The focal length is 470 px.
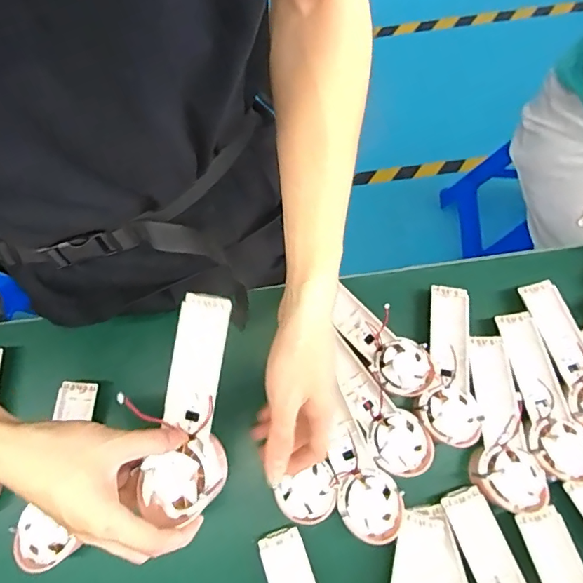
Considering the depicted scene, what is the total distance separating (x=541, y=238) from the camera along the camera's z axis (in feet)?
3.11

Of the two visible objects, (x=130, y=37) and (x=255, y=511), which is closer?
(x=130, y=37)

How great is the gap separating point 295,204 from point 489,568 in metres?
0.42

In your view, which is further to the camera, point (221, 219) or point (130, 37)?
point (221, 219)

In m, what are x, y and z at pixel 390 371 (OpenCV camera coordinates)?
(0.106, 0.085, 0.548)

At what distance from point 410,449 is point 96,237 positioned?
37.8 cm

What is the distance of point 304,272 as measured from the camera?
362mm

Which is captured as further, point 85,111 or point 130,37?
point 85,111

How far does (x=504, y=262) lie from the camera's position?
2.047 ft

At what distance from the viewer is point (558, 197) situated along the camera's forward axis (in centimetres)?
86.9

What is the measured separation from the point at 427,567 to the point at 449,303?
276mm

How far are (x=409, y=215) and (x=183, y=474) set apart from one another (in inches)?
52.25

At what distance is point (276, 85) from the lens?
1.178 feet

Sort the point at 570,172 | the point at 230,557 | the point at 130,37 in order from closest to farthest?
1. the point at 130,37
2. the point at 230,557
3. the point at 570,172

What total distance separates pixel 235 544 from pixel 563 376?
42.3cm

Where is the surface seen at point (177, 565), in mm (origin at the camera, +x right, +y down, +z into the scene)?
(-135, 315, 575)

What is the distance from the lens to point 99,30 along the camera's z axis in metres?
0.20

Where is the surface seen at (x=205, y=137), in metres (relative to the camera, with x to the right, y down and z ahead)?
(-0.058, -0.105, 0.305)

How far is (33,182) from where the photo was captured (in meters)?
0.27

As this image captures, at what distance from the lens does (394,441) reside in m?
0.53

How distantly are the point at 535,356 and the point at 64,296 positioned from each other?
1.692ft

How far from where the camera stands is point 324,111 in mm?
337

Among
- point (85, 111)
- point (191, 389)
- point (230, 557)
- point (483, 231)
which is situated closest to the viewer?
point (85, 111)
